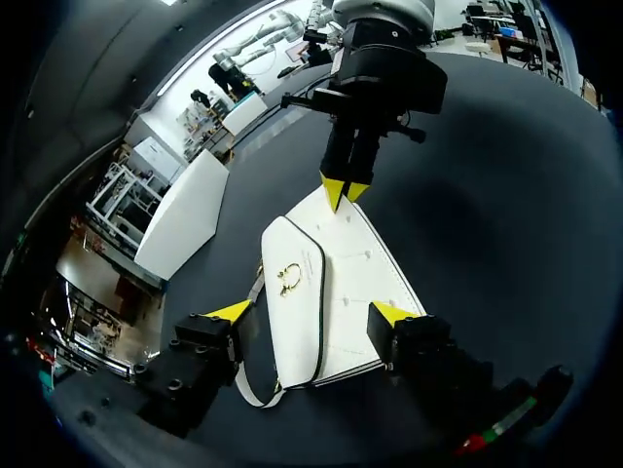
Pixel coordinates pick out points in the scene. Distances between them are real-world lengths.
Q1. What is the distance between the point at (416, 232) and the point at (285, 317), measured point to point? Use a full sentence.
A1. Taking depth into account, the point at (416, 232) and the point at (285, 317) are 0.5 feet apart.

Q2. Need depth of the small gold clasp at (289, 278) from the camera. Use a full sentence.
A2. Relative to the camera, the small gold clasp at (289, 278) sits at a depth of 0.7 feet.

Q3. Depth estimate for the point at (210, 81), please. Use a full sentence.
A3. In camera coordinates, the point at (210, 81) has a depth of 12.4 feet.

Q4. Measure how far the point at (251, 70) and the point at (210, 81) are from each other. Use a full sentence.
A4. Taking depth into account, the point at (251, 70) and the point at (210, 81) are 3.7 feet apart.

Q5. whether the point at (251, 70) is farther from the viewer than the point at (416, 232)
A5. yes

